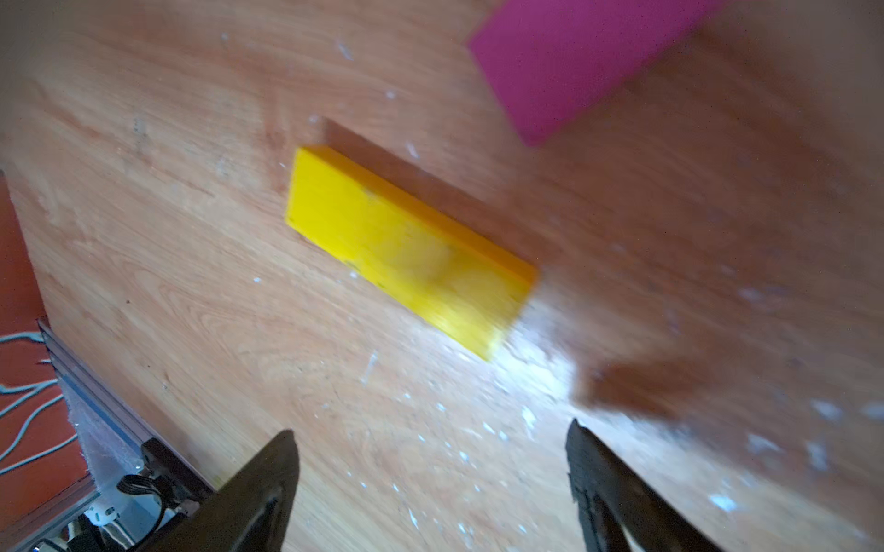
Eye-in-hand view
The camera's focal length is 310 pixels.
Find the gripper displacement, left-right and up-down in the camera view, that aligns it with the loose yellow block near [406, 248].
Left by 0.9 centimetres, up by 5.0 centimetres
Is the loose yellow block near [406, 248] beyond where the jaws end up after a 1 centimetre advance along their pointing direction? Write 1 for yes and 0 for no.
1
